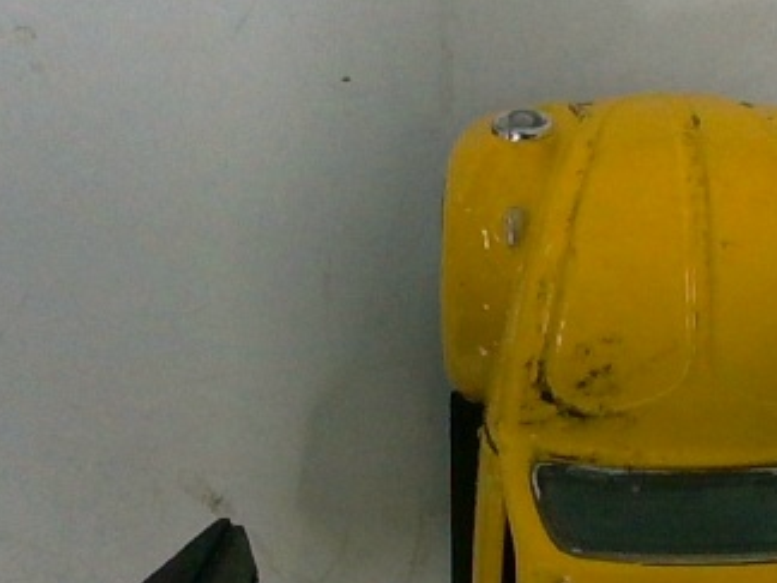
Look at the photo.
Point to the toy, then give the depth in m. If it isn't there, say 'unknown'.
(689, 449), 0.084 meters
